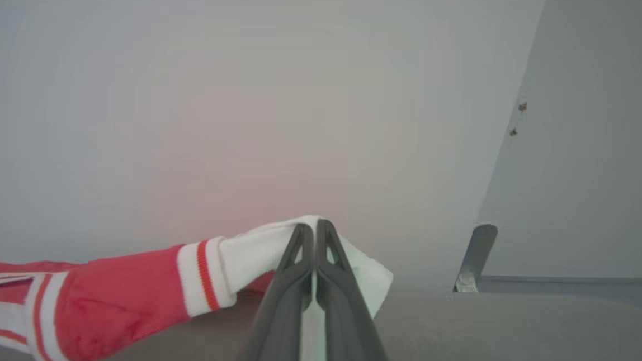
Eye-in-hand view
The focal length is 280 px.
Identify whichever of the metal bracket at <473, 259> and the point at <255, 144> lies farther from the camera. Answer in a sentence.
Between the metal bracket at <473, 259> and the point at <255, 144>, the object deeper in the scene is the metal bracket at <473, 259>.
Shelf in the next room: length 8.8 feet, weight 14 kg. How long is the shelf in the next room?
8.8 feet
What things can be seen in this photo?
There is a red and white striped cloth, a dark gripper, pale grey panels, a small metal piece and a grey surface.
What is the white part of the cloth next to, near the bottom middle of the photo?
It is next to the dark gripper fingers.
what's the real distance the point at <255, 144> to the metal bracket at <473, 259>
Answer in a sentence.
From the point at <255, 144> to the metal bracket at <473, 259> it is 40.7 cm.
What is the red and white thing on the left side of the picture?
A piece of striped fabric, like clothing.
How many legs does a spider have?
A spider has eight legs.
